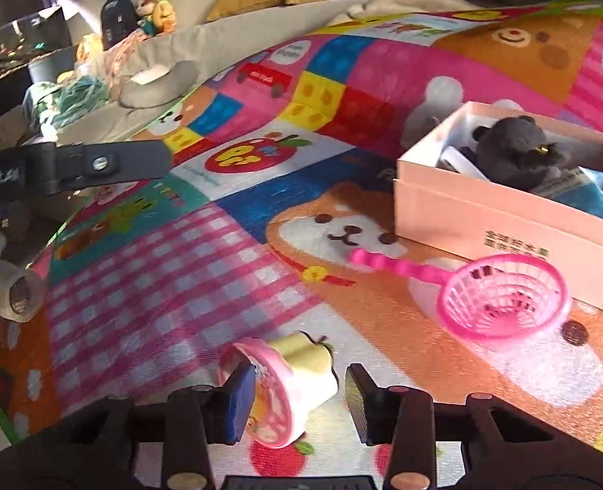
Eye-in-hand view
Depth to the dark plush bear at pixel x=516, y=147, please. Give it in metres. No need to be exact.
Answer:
It's 0.27 metres away.
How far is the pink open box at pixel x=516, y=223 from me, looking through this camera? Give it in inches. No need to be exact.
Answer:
About 9 inches from the camera.
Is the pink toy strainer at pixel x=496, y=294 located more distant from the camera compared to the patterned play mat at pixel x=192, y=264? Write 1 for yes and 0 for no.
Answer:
0
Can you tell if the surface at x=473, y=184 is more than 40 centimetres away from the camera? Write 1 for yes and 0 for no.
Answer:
0
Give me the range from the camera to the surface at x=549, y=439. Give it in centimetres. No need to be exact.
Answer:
6 centimetres from the camera.
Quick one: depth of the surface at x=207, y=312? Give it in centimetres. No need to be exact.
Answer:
I'd estimate 26 centimetres.
